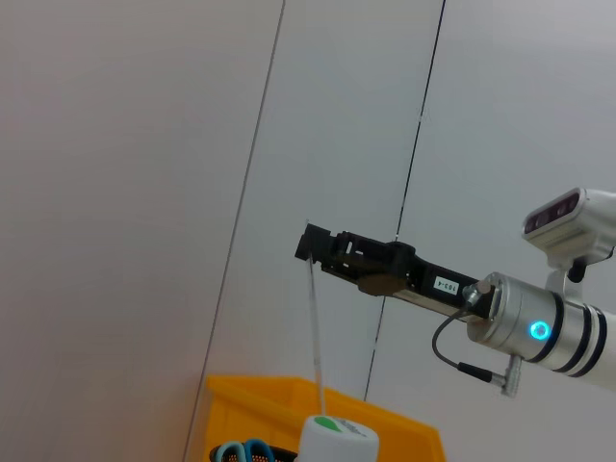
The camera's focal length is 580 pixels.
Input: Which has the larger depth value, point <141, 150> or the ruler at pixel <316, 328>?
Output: the ruler at pixel <316, 328>
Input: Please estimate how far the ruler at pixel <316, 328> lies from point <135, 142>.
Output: 392 mm
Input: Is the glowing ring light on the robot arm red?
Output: No, it's blue.
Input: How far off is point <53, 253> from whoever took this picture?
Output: 450 mm
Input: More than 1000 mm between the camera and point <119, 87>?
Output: no
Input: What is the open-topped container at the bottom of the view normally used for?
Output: It is normally used for holding and storing items.
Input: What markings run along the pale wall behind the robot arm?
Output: Thin dark slanted lines.
